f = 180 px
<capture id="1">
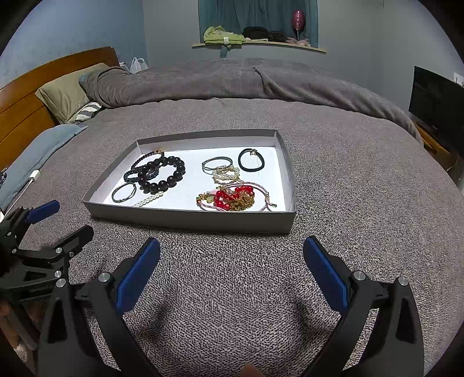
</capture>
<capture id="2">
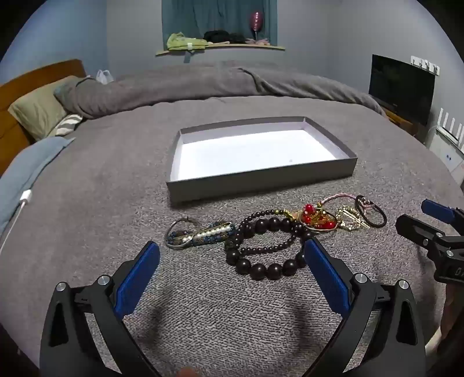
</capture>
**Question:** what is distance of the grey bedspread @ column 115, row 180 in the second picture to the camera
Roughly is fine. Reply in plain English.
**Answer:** Looking through the camera, the grey bedspread @ column 115, row 180 in the second picture is about 280 millimetres away.

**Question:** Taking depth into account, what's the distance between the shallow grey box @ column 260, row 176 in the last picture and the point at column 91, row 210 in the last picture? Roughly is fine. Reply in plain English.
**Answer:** The segment joining the shallow grey box @ column 260, row 176 in the last picture and the point at column 91, row 210 in the last picture has a length of 272 millimetres.

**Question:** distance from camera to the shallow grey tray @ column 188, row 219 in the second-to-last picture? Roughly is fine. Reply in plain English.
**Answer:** Measured from the camera, the shallow grey tray @ column 188, row 219 in the second-to-last picture is 180 millimetres away.

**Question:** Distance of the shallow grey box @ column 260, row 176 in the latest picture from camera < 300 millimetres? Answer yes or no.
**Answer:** Yes

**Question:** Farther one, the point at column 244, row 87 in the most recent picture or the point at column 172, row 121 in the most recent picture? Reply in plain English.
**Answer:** Out of the point at column 244, row 87 in the most recent picture and the point at column 172, row 121 in the most recent picture, the one further from the camera is the point at column 244, row 87 in the most recent picture.

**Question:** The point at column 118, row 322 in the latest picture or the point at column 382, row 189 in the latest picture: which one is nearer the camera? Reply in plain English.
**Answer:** Comparing the point at column 118, row 322 in the latest picture and the point at column 382, row 189 in the latest picture, the smaller distance from the camera belongs to the point at column 118, row 322 in the latest picture.

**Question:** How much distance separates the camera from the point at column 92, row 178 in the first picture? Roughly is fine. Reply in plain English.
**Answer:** The z-distance from the camera to the point at column 92, row 178 in the first picture is 296 millimetres.

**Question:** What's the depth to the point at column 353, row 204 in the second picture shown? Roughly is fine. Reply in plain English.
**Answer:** The point at column 353, row 204 in the second picture shown appears at a camera distance of 206 millimetres.

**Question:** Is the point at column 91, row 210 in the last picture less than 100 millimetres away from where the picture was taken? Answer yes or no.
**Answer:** No

